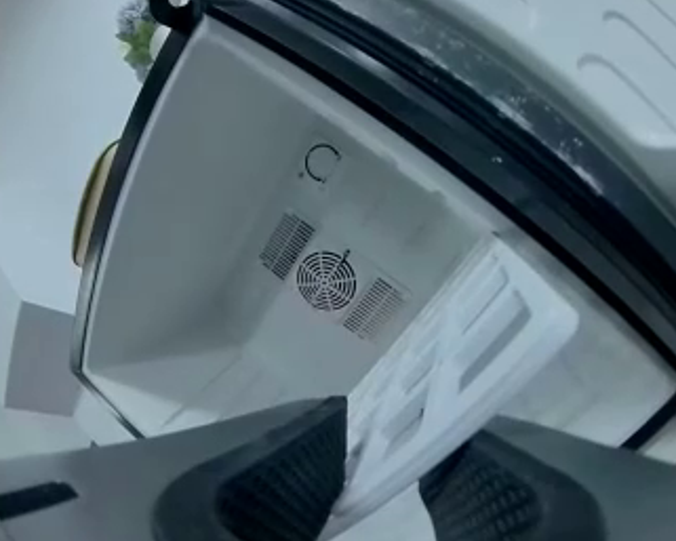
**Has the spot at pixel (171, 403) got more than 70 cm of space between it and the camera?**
No.

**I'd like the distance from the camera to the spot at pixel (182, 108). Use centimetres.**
About 20.2 cm.

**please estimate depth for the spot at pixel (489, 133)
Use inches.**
About 4.1 in.

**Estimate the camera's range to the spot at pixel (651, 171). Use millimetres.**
About 91 mm.

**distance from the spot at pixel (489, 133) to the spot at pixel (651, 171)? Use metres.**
About 0.074 m.

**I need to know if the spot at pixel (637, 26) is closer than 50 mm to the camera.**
No.

